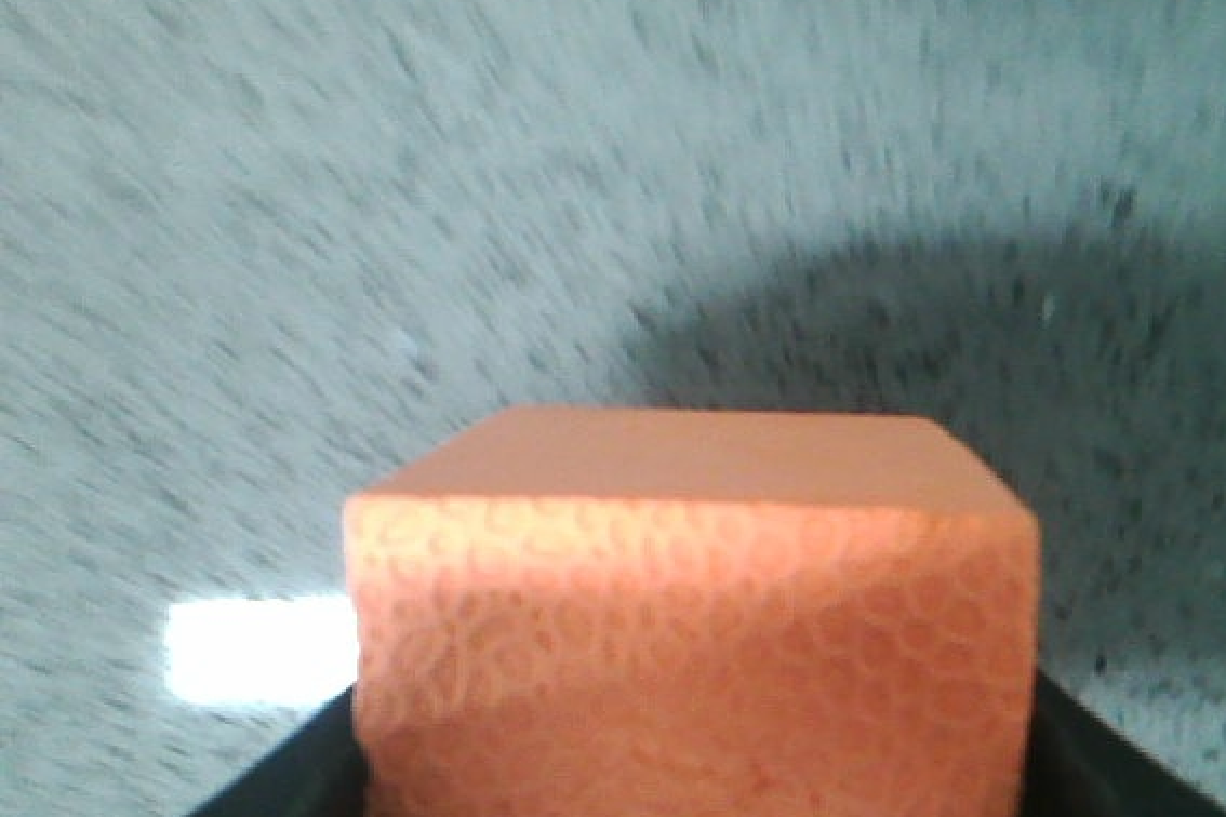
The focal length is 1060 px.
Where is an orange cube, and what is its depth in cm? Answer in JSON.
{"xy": [686, 690], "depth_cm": 9.0}
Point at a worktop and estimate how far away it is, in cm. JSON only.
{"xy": [651, 195], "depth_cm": 17.6}
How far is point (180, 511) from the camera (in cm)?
18.9
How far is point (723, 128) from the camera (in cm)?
17.3
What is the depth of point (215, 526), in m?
0.19
